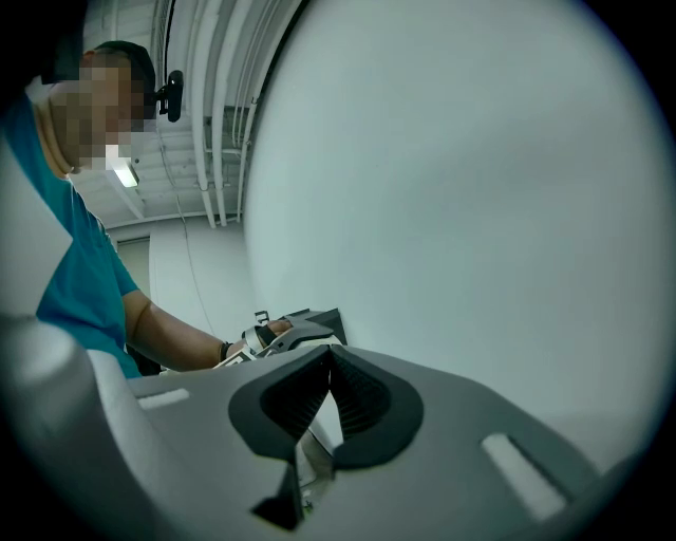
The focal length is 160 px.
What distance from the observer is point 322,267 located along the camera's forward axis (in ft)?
1.27

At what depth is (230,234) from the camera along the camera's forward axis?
2244mm

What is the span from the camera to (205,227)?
2.07 metres

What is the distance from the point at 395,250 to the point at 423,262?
4.3 cm

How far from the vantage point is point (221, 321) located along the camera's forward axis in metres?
1.89

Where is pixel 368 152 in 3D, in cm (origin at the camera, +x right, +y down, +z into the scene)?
(4.9, -18.5, 22.1)

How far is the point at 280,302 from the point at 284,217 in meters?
0.46

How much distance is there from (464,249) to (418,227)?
0.06 meters

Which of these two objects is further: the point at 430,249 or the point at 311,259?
the point at 311,259

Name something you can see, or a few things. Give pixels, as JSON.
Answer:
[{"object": "holder", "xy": [320, 320]}]

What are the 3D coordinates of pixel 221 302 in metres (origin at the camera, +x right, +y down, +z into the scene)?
(-1.657, 0.494, 1.957)

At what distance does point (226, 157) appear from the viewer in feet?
4.55

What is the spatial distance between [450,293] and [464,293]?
0.052 ft

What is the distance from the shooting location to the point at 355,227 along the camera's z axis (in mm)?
274

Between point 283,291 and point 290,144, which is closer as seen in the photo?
point 290,144

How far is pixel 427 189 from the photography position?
16.3 centimetres

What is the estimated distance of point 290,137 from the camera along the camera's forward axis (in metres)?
0.45

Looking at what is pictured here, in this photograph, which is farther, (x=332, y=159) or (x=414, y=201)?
(x=332, y=159)
